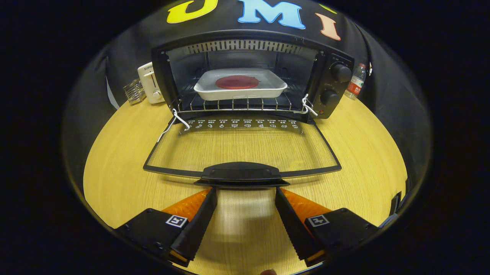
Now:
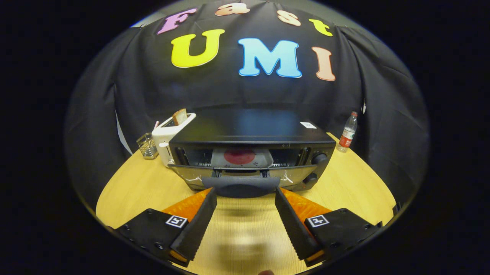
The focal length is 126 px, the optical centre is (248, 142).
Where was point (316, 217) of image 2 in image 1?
on the gripper
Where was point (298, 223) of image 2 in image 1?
on the gripper
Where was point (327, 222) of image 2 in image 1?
on the gripper
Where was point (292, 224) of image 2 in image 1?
on the gripper
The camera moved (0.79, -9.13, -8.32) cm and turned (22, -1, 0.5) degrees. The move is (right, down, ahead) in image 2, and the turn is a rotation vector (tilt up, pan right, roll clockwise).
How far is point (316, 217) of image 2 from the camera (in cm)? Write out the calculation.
Match in image 1: it moves with the camera, so can't triangulate
Depth by eye ≈ 6.6 cm
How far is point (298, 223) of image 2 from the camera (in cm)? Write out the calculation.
Match in image 1: it moves with the camera, so can't triangulate
Depth by eye ≈ 6.9 cm
